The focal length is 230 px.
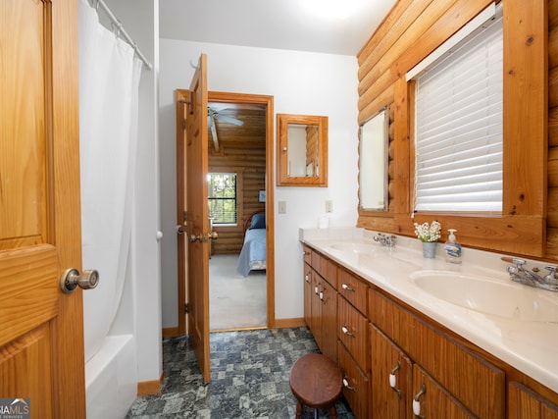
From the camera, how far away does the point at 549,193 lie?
2.85ft

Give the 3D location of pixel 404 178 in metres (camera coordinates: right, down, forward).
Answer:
(0.90, -0.22, 1.63)

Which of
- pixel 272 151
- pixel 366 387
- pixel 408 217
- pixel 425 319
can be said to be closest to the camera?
pixel 425 319

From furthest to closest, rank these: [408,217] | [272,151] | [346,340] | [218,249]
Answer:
[218,249], [272,151], [408,217], [346,340]

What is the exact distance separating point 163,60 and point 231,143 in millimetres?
3665

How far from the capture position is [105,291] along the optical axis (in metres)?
1.10

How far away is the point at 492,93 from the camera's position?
1.09 meters

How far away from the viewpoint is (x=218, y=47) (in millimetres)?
2140

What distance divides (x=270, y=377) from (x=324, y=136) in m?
2.05

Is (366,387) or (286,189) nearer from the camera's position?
(366,387)

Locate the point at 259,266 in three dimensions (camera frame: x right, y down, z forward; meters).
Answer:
(-0.33, 0.97, 3.89)

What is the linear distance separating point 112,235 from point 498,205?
6.10ft

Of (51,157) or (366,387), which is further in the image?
(366,387)

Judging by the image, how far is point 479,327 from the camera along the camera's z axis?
58cm

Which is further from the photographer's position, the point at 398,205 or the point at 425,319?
the point at 398,205

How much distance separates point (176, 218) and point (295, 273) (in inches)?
49.3

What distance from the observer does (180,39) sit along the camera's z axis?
2083 mm

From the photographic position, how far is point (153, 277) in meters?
1.49

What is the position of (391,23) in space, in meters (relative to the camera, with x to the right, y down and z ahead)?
(0.87, -1.43, 1.75)

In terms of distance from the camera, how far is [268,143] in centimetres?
221

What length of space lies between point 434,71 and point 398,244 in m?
1.16

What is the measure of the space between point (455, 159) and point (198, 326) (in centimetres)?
201

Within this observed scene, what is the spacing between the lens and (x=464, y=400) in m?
0.59
